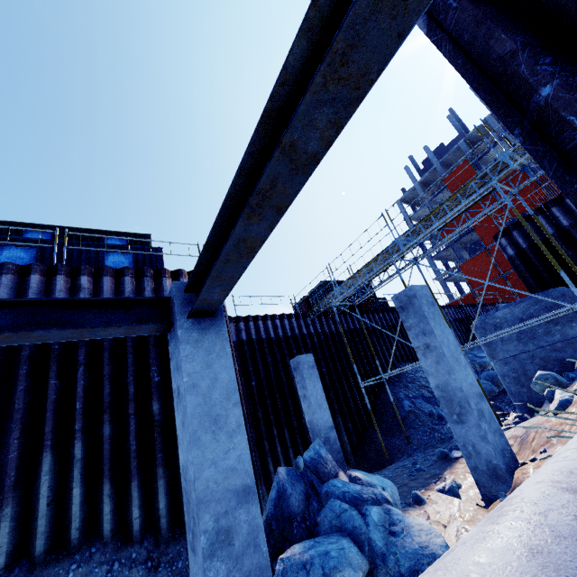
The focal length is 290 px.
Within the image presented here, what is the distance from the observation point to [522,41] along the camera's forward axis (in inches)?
104

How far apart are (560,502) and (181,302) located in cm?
352

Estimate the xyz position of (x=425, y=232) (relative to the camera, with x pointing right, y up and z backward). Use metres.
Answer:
(4.84, 1.98, -10.15)

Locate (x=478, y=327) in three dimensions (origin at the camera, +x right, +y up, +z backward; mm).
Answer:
(7226, -1493, -10984)

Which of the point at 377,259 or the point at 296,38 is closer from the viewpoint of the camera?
the point at 296,38

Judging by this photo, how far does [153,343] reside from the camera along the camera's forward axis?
7.69 m

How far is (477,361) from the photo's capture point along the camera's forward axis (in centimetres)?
1767

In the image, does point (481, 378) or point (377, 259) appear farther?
point (481, 378)

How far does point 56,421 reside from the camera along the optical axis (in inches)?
238

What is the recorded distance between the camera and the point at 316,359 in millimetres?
15055

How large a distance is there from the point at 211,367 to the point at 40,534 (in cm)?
527

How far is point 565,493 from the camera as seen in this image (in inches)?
40.4

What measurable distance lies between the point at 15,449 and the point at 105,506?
6.64 ft

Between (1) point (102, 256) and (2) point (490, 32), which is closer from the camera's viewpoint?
(2) point (490, 32)

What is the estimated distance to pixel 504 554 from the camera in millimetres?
800

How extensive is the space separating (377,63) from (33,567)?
27.3 ft

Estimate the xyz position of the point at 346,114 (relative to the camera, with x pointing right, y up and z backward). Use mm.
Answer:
(330, 985, -1638)

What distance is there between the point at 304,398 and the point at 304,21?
973cm

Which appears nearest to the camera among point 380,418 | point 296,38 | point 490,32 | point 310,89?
point 310,89

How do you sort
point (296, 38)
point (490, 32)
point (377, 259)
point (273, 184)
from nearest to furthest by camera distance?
point (296, 38) < point (273, 184) < point (490, 32) < point (377, 259)

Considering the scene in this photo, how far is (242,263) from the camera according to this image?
2.75 metres

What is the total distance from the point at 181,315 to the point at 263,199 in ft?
6.88

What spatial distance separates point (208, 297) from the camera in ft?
10.5
